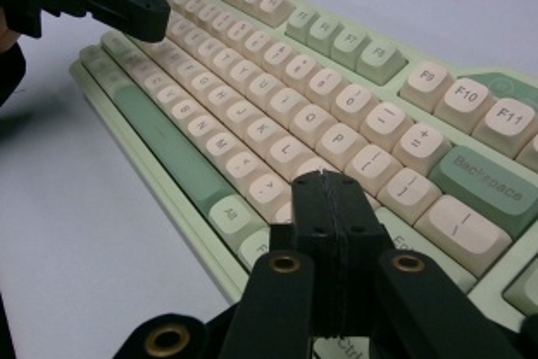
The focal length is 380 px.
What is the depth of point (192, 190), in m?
0.171
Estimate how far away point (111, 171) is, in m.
0.232
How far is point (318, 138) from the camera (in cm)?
16.9
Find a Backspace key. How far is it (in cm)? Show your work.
Position in the image: (490, 192)
Endpoints: (474, 210), (502, 168)
Span in pixels = sqrt((502 - 474)**2 + (210 - 168)**2) = 50 px
Physical span ~ 1.8 cm
Depth = focal length * physical span / span in pixels = 380 * 1.8 / 50 = 13.7 cm
